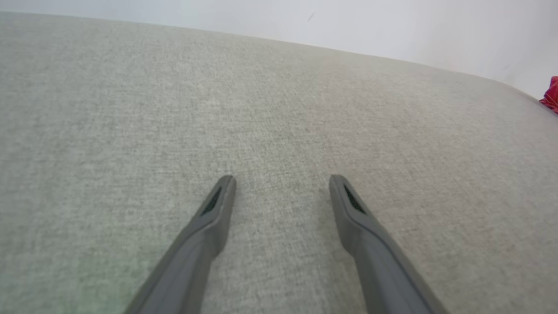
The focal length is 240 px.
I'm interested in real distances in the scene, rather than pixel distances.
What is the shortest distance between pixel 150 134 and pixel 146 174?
22 mm

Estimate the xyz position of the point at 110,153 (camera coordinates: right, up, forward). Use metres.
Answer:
(-0.067, 0.001, 0.093)

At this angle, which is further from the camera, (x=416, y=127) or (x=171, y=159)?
(x=416, y=127)

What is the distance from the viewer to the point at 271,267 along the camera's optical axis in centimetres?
7.9

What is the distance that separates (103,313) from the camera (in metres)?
0.062

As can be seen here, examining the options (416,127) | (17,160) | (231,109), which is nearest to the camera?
(17,160)

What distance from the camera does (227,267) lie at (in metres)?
0.076

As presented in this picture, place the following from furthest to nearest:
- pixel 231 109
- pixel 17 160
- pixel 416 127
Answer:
pixel 416 127 → pixel 231 109 → pixel 17 160

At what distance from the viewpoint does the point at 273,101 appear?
0.462ft

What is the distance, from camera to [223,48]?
0.584ft

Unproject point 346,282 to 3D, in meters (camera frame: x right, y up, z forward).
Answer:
(0.023, -0.042, 0.082)

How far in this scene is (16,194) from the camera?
75 millimetres

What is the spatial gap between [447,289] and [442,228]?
0.026 metres

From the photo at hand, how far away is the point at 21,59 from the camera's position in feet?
0.387

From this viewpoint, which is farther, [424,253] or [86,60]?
[86,60]

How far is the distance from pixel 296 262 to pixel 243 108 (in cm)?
8.2

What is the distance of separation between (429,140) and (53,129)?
19.7cm

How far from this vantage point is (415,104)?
0.184 metres

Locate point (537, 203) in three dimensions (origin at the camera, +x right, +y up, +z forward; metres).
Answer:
(0.148, -0.027, 0.133)

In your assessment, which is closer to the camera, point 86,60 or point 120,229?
point 120,229

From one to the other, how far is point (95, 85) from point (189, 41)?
0.082m

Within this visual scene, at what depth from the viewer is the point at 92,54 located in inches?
5.25

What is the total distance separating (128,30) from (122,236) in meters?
0.157
